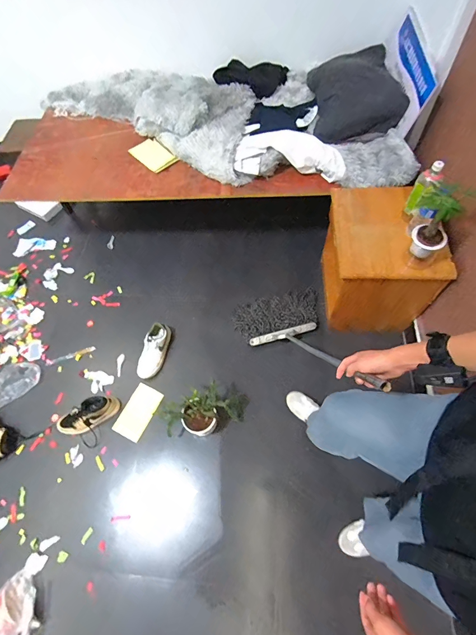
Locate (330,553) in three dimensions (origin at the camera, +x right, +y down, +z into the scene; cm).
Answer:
(33.3, 84.9, 115.8)

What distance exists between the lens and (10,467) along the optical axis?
1.316 metres

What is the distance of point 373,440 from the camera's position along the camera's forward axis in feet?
2.431

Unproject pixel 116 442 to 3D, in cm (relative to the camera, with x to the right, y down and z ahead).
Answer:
(-50.4, 51.8, 133.9)

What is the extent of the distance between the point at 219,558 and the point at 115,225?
163.4 centimetres

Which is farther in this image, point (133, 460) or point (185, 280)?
point (185, 280)

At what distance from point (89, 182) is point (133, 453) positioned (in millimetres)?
1188

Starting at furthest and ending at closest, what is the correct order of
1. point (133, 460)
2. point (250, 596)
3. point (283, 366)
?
point (283, 366) > point (133, 460) > point (250, 596)

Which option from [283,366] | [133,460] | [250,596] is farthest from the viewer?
[283,366]

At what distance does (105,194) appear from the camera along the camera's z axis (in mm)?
1418

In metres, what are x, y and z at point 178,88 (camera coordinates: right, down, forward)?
(-0.273, -1.050, 1.473)

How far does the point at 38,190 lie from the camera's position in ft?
4.643

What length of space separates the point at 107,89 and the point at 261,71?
778 mm

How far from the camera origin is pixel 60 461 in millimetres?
1319

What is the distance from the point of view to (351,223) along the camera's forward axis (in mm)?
1157

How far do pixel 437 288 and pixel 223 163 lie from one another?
945mm

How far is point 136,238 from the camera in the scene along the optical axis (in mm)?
1731

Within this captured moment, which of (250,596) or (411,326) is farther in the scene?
(411,326)

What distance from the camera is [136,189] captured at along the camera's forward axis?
4.624 feet

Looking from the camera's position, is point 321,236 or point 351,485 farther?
point 321,236

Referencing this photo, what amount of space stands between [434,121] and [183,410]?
142.6 cm

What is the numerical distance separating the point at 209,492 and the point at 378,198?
4.274 ft

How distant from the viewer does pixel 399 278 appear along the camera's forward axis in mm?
1110
